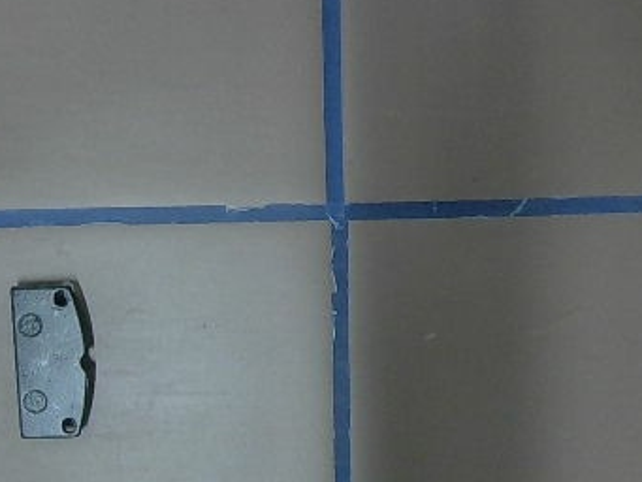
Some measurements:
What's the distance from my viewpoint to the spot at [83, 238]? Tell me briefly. Around 0.493 metres.
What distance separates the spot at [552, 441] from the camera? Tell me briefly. Around 0.510 metres.
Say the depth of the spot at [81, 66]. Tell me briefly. That's 0.482 metres.
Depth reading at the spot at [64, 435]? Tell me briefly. Roughly 0.499 metres.
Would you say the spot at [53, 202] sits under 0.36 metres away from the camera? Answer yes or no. no
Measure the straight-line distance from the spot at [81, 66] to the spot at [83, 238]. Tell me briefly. Around 0.095 metres.
